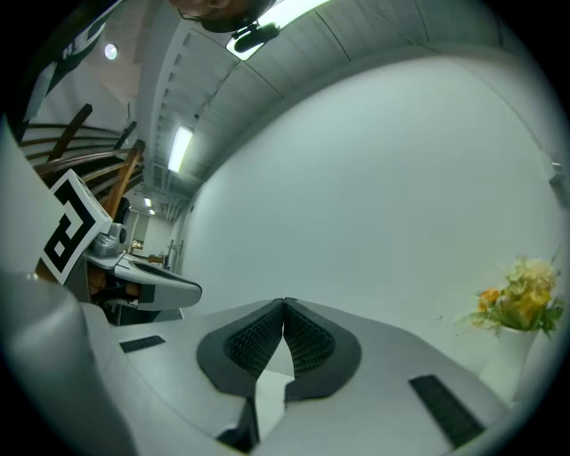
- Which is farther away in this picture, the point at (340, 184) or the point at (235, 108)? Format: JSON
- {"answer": "point at (235, 108)"}
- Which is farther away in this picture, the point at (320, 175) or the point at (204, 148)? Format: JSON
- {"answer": "point at (204, 148)"}
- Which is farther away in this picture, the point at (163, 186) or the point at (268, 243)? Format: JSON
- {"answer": "point at (163, 186)"}
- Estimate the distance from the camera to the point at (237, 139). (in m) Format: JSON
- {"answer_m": 1.595}
